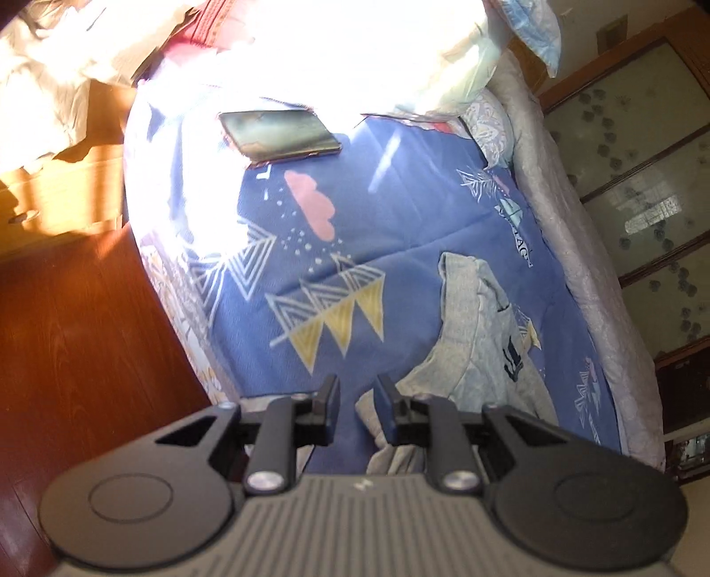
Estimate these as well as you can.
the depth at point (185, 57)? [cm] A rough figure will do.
26 cm
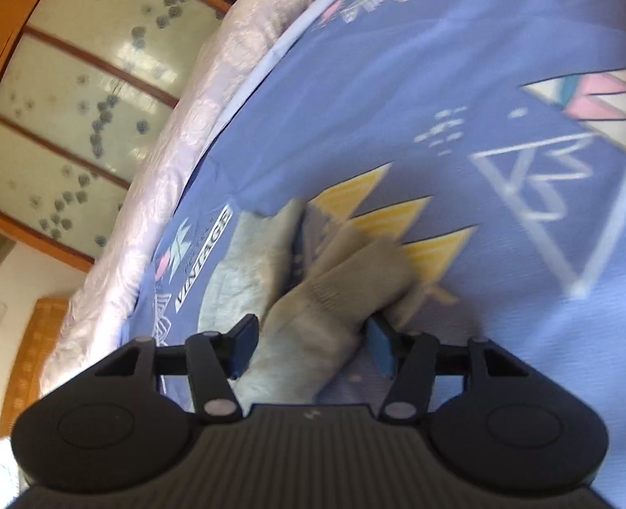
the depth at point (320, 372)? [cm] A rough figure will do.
15 cm
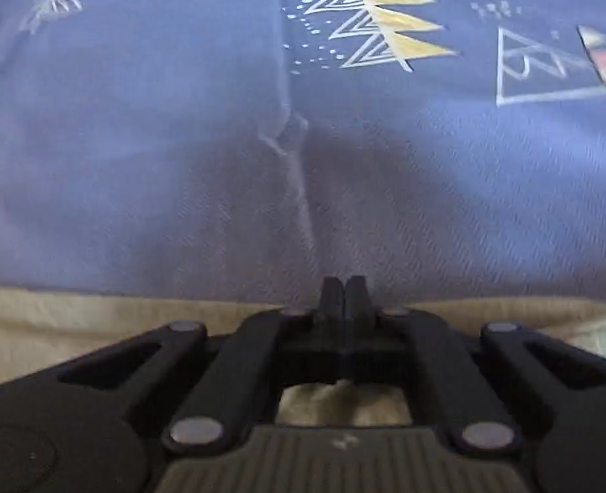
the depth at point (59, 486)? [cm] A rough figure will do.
5 cm
